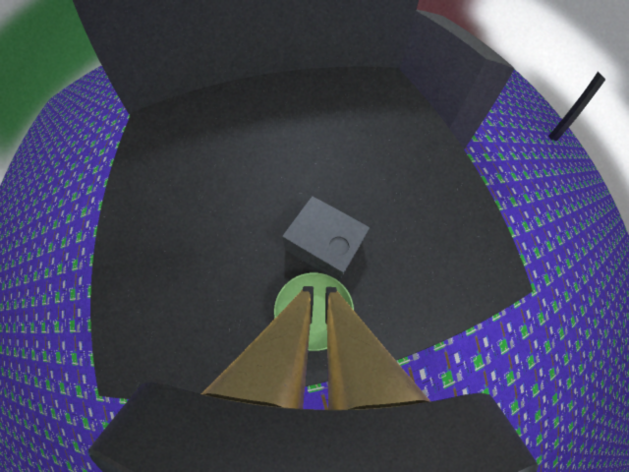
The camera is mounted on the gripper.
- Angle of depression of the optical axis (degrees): 66 deg
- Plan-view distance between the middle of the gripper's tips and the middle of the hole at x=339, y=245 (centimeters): 12 centimetres
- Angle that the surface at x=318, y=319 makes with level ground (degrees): 0 deg
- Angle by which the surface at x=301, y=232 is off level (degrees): 0 deg
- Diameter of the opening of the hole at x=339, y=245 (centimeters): 3 centimetres
